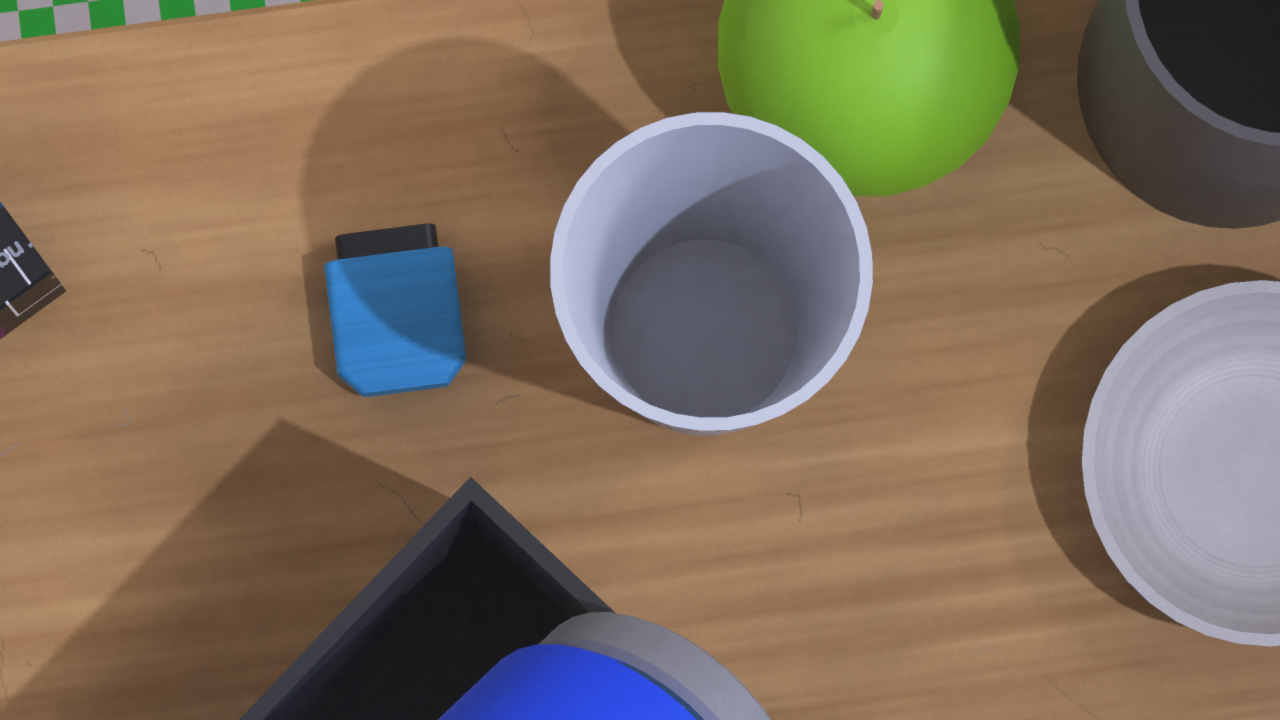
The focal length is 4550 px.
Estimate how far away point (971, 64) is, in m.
1.107
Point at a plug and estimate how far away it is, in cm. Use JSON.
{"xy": [395, 311], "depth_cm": 114.8}
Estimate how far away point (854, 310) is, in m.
1.062
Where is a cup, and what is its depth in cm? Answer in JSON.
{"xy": [711, 272], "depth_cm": 115.7}
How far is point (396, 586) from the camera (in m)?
1.087
